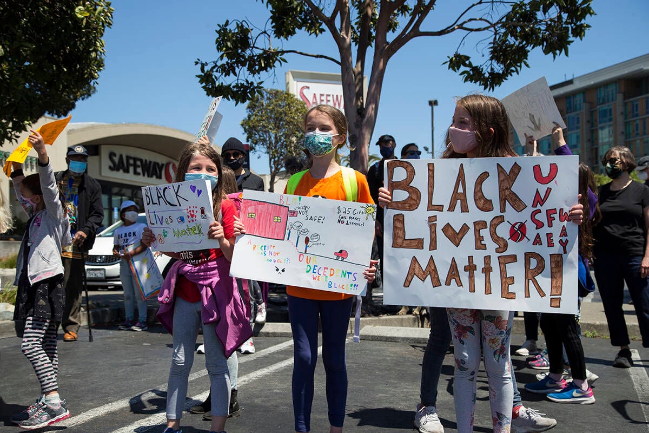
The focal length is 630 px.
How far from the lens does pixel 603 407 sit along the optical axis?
4.77 m

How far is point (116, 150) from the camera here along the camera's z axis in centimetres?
3500

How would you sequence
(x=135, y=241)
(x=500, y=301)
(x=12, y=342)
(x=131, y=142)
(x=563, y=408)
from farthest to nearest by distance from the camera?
(x=131, y=142), (x=135, y=241), (x=12, y=342), (x=563, y=408), (x=500, y=301)

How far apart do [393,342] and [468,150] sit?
4.17 m

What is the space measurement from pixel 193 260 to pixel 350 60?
6.66 metres

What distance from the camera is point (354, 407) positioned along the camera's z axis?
15.3 feet

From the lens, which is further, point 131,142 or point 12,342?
point 131,142

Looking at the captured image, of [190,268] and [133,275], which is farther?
[133,275]

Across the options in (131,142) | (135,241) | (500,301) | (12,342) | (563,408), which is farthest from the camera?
(131,142)

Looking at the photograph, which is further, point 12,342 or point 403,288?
point 12,342

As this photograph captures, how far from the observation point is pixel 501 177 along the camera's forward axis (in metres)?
3.49

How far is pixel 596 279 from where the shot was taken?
6.45 metres

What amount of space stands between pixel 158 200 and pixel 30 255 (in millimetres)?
1255

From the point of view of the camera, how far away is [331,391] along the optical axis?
358cm

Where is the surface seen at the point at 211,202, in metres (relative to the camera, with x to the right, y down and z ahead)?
(-0.67, -0.08, 3.67)

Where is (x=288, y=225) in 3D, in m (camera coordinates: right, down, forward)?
(-0.21, 0.06, 3.71)

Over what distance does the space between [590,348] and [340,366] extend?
5064 mm

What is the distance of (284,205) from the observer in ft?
12.2

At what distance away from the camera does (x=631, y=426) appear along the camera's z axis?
14.0ft

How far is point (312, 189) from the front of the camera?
3822mm

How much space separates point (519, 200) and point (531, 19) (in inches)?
322

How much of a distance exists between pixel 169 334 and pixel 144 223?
2.42 m

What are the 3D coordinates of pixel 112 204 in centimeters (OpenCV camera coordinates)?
(-1171, -64, 3459)
